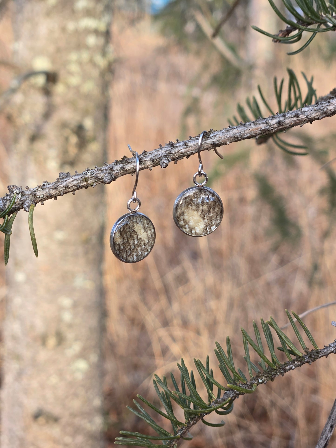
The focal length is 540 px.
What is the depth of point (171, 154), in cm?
12.0
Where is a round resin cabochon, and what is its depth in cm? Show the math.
Pixel: (198, 211)
Opposite edges: (178, 227), (217, 195)
Apparent size = sqrt((217 - 178)^2 + (227 - 195)^2) = 50 px
True size ≈ 1.4 cm
Distance from the camera = focal length * true size / apparent size = 540 * 1.4 / 50 = 15.1 cm
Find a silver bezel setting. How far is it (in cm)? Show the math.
Pixel: (183, 195)
Opposite edges: (177, 227), (213, 190)
Apparent size = sqrt((213 - 177)^2 + (227 - 190)^2) = 52 px
True size ≈ 1.4 cm
Distance from the camera = focal length * true size / apparent size = 540 * 1.4 / 52 = 14.5 cm
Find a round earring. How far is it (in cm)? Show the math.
Pixel: (133, 230)
Opposite edges: (130, 262), (137, 153)
Apparent size = sqrt((137 - 130)^2 + (262 - 153)^2) = 109 px
True size ≈ 3.0 cm
Distance from the camera = focal length * true size / apparent size = 540 * 3.0 / 109 = 14.9 cm
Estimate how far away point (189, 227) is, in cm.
15.1
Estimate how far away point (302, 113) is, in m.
0.118
